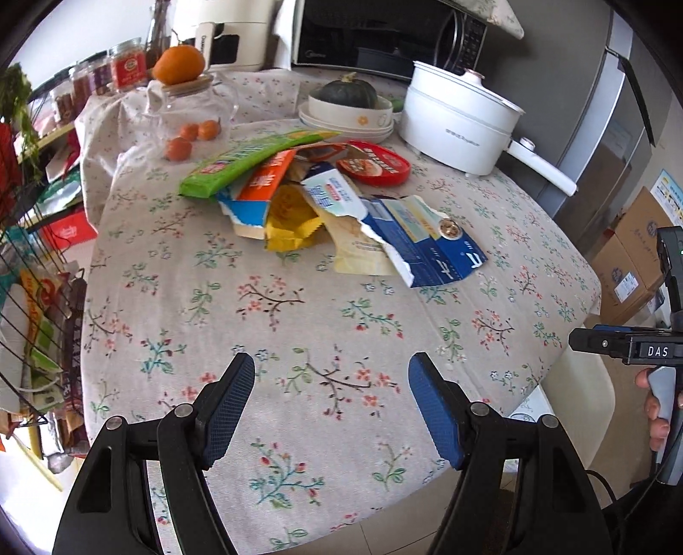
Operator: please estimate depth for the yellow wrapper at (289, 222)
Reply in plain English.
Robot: Approximately 222 mm.
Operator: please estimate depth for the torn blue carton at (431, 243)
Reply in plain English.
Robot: Approximately 279 mm.
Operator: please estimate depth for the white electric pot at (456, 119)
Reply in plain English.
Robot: Approximately 350 mm.
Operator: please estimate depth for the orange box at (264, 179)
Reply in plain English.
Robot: Approximately 213 mm.
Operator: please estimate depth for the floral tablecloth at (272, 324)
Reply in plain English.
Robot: Approximately 193 mm.
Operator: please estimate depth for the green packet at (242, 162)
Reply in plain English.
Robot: Approximately 208 mm.
